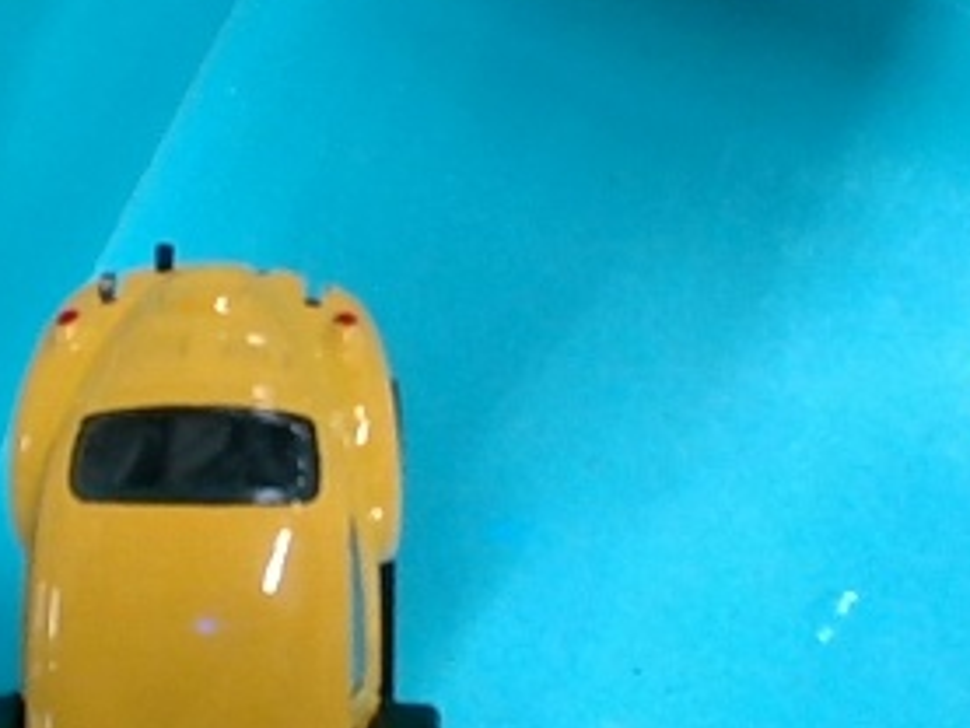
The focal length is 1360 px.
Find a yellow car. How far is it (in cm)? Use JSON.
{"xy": [204, 477], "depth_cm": 13.9}
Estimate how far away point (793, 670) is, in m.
0.233
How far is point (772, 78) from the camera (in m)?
0.248
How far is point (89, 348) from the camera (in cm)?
15.3
